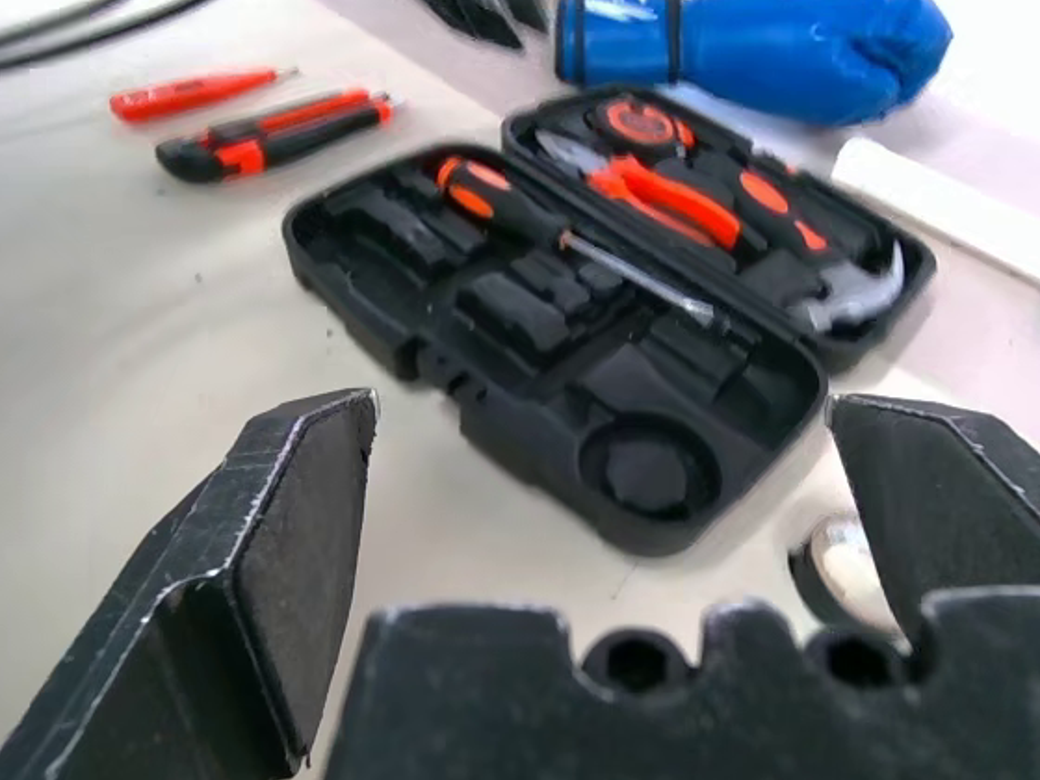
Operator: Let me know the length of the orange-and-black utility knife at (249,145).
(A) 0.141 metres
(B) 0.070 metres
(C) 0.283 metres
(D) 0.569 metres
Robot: (A) 0.141 metres
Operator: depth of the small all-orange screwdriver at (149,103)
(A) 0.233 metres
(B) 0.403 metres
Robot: (B) 0.403 metres
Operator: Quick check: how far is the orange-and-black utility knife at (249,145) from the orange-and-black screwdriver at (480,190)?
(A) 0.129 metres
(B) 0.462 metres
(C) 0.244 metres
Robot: (A) 0.129 metres
